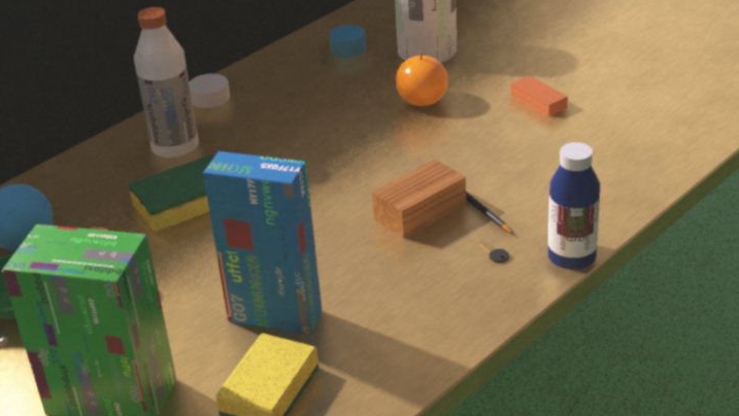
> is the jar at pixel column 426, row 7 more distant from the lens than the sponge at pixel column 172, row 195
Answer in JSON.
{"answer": true}
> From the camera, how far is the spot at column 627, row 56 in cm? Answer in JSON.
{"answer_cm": 156}
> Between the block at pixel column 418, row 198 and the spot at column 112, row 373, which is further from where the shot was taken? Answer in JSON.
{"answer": "block at pixel column 418, row 198"}
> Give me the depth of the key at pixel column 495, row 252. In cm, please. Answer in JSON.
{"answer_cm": 124}
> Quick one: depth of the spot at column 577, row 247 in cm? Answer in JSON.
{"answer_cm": 120}
